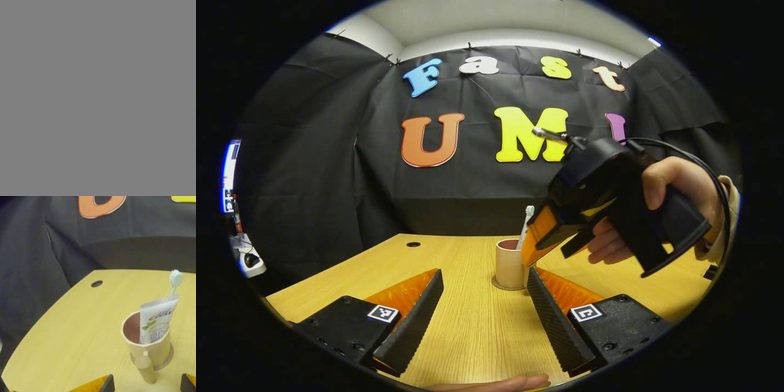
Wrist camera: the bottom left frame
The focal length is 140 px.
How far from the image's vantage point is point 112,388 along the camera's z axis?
11.6 centimetres

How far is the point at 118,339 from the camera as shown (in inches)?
10.94

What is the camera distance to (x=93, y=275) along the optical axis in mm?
668

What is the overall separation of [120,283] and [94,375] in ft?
1.155

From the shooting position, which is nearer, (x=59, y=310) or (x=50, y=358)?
(x=50, y=358)

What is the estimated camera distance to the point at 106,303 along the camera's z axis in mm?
414

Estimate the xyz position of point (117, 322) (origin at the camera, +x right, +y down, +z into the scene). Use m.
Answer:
(0.047, 0.080, 0.324)

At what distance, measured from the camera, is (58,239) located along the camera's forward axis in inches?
25.11

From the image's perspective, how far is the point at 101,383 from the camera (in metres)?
0.109

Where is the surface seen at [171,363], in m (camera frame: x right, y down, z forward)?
(0.121, 0.138, 0.178)

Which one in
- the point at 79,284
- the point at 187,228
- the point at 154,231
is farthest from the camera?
the point at 79,284

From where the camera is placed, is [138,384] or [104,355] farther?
[104,355]

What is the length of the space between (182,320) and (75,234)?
0.580 m

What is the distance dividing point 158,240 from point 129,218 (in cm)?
13.8

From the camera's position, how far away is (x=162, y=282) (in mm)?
394

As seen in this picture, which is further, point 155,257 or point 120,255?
point 120,255

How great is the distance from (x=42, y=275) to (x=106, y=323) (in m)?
0.623

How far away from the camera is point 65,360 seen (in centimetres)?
29.5

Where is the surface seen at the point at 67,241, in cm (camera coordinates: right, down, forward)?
(-17.7, -29.7, 61.9)

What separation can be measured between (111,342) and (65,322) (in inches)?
7.80

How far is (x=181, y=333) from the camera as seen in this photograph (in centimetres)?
22.1

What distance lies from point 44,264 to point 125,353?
72.0 cm

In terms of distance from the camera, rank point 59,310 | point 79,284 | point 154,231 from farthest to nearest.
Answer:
point 79,284
point 59,310
point 154,231
